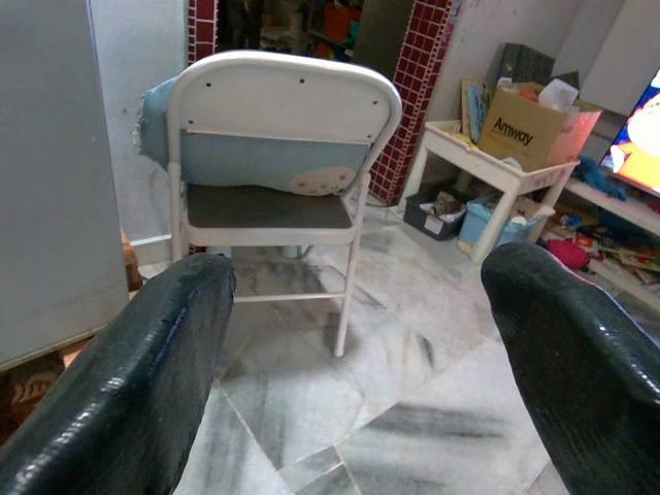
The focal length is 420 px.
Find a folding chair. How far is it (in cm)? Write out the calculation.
Location: (274, 156)
Edge pixels: (160, 165), (363, 215)
Apparent span = sqrt((363 - 160)^2 + (215 - 165)^2) = 209 px
Real span: about 45.5 cm
Distance = focal length * real span / apparent span = 420 * 45.5 / 209 = 91.4 cm
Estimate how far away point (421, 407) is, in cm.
105.6
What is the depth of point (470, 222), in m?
1.69
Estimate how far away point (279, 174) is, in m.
0.93
